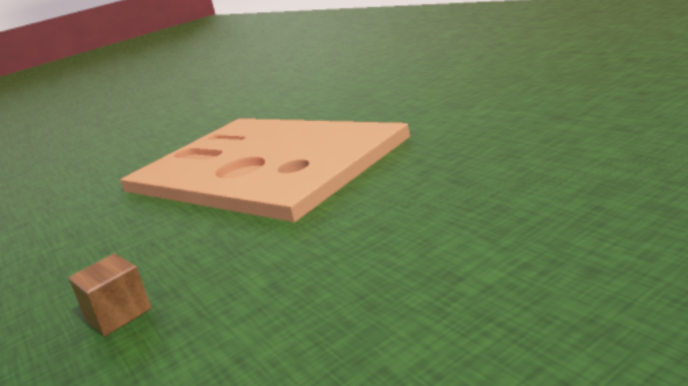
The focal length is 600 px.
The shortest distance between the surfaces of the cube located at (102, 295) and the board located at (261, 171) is 9 centimeters.
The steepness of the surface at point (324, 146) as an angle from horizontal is 0 degrees.
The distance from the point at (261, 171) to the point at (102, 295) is 16 centimeters.
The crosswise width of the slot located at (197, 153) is 2 centimeters.
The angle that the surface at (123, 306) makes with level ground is 90 degrees.
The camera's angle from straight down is 66 degrees.
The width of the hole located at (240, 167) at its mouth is 4 centimeters.
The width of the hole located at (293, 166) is 2 centimeters.
